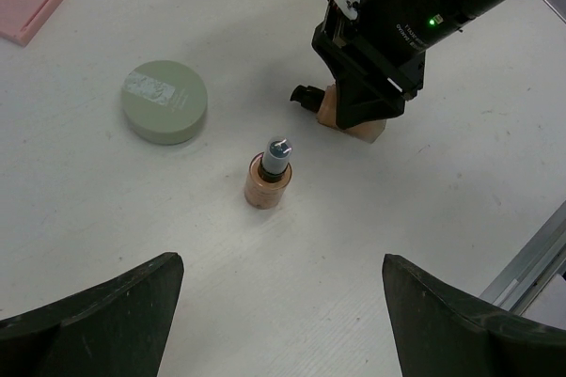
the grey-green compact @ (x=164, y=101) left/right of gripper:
left
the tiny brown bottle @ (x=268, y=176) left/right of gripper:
left
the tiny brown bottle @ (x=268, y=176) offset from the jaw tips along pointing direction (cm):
13.7
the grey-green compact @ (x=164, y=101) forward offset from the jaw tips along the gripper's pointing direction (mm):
213
